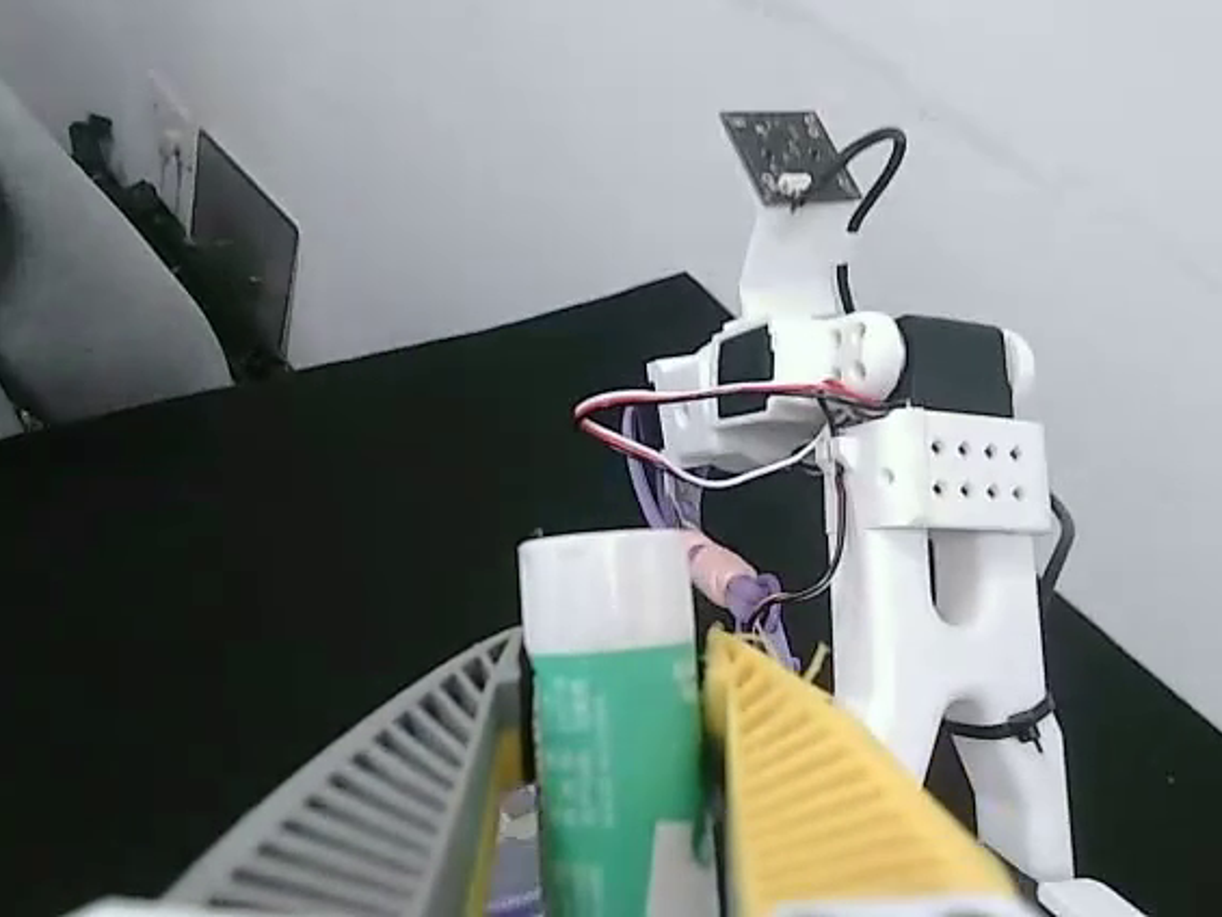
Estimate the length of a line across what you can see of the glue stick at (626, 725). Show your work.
True size ≈ 1.9 cm
Endpoints: (538, 733), (699, 720)
Size in the image = √((699 - 538)² + (733 - 720)²) = 162 px
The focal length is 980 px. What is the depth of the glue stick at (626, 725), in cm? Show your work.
Distance from the camera = focal length × true size / size in the image = 980 × 1.9 / 162 = 11.5 cm
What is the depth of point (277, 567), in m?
0.487
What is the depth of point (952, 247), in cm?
61.4
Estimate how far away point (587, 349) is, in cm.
67.5
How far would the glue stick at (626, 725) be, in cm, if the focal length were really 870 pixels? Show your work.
Distance from the camera = focal length × true size / size in the image = 870 × 1.9 / 162 = 10.2 cm
